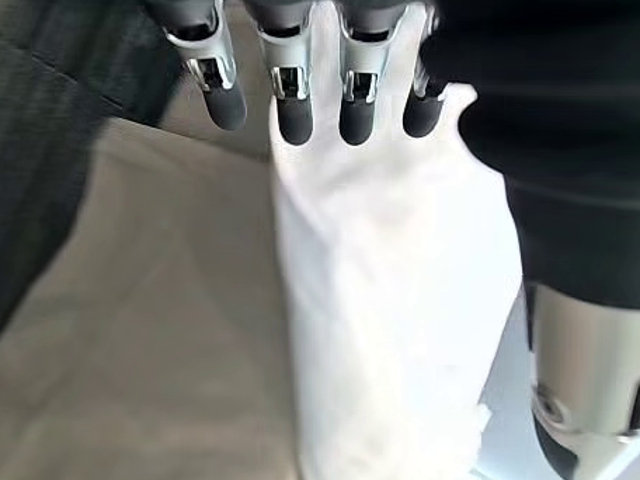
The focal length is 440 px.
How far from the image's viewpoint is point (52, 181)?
680 mm

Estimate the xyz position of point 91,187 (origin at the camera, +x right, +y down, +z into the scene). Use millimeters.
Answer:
(-246, -58, 499)

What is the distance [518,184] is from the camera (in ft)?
0.22

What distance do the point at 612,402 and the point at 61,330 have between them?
1.716ft

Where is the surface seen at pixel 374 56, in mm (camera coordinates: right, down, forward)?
(17, -57, 134)

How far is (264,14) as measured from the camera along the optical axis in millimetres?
130

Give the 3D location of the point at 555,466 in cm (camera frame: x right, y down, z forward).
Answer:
(5.8, 5.6, 10.5)

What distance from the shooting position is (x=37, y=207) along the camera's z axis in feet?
2.22

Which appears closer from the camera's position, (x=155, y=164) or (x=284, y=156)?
(x=284, y=156)

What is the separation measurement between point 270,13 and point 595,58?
0.328 ft

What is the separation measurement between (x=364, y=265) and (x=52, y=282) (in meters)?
0.36

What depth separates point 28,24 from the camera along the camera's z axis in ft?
2.02

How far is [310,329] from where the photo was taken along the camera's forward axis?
0.36 m

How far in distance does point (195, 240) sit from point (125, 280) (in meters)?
0.09

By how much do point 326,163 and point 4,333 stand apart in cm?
42.6

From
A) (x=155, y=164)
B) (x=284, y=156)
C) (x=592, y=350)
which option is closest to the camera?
(x=592, y=350)

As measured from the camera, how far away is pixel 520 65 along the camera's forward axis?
0.185 ft

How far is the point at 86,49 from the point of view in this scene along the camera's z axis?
0.67 metres

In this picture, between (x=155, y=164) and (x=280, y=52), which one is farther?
(x=155, y=164)

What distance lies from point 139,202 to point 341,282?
246 mm

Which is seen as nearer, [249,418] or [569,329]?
[569,329]

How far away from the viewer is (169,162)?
451 millimetres

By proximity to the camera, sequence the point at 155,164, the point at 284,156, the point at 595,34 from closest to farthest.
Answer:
the point at 595,34 → the point at 284,156 → the point at 155,164
